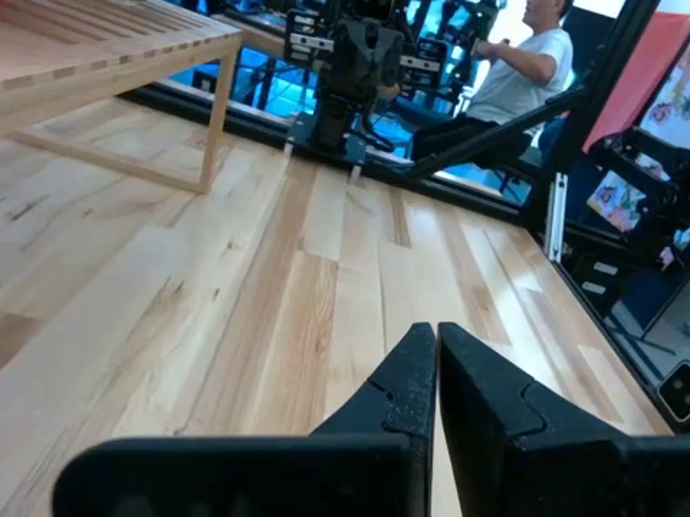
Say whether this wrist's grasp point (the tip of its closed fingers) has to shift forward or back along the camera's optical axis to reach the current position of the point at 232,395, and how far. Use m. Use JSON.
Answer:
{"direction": "forward", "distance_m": 0.202}

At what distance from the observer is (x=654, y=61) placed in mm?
3026

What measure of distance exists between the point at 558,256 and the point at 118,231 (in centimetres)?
60.8

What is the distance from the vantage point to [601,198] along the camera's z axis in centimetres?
328.0

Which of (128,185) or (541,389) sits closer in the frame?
(541,389)

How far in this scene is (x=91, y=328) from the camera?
0.326 m

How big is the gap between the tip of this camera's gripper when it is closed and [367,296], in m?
0.359

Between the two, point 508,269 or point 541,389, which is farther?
point 508,269

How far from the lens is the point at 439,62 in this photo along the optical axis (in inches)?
21.62

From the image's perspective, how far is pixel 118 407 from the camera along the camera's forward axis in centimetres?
27.9

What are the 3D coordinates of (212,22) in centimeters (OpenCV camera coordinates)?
(-11.8, -21.2, 43.1)

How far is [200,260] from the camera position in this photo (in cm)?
43.6

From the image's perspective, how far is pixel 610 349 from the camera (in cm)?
51.7

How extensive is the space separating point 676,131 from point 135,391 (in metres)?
3.404

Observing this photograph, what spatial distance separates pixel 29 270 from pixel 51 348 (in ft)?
0.286

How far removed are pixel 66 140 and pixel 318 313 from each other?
37.9 centimetres

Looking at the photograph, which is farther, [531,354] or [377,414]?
[531,354]

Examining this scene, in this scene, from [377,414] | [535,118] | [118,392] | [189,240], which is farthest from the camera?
[535,118]

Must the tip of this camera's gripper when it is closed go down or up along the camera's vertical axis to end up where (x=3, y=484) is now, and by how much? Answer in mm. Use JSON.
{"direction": "down", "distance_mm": 83}

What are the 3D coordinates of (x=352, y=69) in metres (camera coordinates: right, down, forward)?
(0.010, -0.218, 0.539)

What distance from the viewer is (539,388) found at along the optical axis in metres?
0.069

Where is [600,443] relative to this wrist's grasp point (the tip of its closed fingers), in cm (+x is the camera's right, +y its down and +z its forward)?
(0.0, -0.4, -7.1)

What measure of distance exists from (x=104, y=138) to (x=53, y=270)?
0.297 metres

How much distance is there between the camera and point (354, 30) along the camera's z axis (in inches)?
20.61

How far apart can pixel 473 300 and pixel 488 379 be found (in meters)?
0.472

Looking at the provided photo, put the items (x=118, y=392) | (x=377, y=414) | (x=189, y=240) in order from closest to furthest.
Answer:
(x=377, y=414)
(x=118, y=392)
(x=189, y=240)

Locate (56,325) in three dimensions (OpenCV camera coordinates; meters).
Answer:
(-0.186, 0.044, 0.320)
